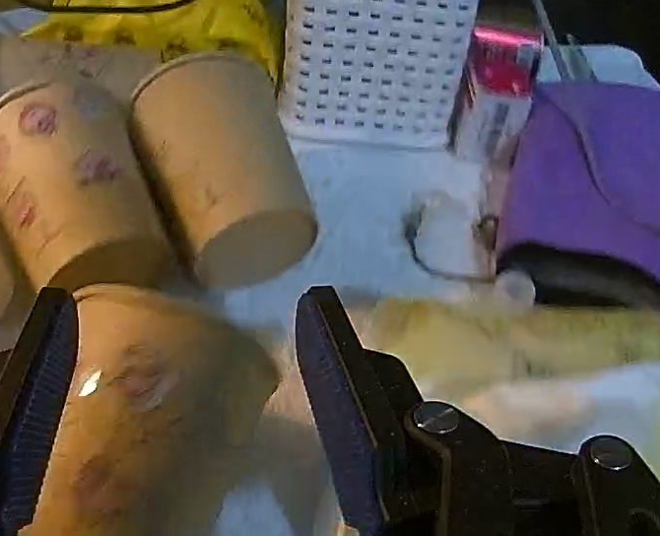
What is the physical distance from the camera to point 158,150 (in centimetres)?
23.3

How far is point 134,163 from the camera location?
227mm

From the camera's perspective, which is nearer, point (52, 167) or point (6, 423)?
point (6, 423)

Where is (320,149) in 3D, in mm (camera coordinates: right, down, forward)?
(-5, -64, 325)

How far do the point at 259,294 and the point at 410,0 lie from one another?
154 mm

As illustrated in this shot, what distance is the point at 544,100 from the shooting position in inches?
12.28

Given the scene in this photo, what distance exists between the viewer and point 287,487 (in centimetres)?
20.4

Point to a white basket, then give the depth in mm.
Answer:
[379, 40], 286 mm

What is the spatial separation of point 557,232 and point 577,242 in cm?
1.1

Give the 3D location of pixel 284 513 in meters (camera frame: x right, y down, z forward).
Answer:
(-0.012, 0.085, 0.197)

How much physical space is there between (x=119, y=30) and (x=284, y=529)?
0.24 metres

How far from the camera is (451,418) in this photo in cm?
8.9

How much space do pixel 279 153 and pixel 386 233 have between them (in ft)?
0.26

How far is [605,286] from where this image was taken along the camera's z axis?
25.6 cm

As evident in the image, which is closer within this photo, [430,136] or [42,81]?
[42,81]

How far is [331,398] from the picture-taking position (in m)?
0.10

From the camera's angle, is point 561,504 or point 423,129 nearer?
point 561,504

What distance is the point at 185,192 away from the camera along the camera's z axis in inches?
8.85
